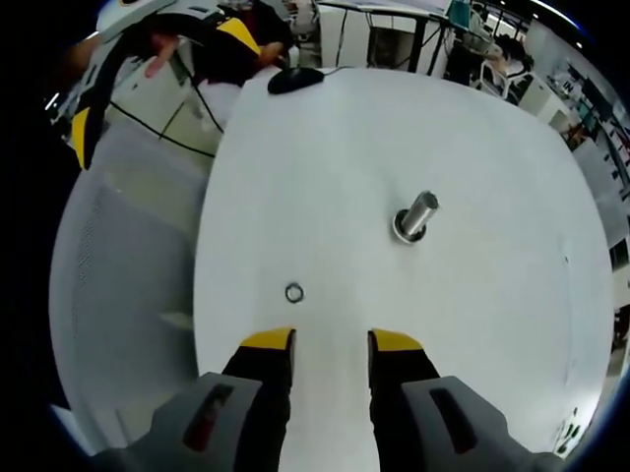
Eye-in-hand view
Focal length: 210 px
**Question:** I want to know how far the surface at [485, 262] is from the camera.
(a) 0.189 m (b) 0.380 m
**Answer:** a

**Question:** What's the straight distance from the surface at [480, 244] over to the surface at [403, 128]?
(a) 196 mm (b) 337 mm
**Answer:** a

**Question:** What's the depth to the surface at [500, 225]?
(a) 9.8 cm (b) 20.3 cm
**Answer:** b

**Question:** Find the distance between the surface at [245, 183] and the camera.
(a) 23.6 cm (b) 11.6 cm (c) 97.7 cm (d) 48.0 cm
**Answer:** a

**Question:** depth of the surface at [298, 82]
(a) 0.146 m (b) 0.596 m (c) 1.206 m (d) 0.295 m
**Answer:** d

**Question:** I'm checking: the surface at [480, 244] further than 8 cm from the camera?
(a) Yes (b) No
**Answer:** a

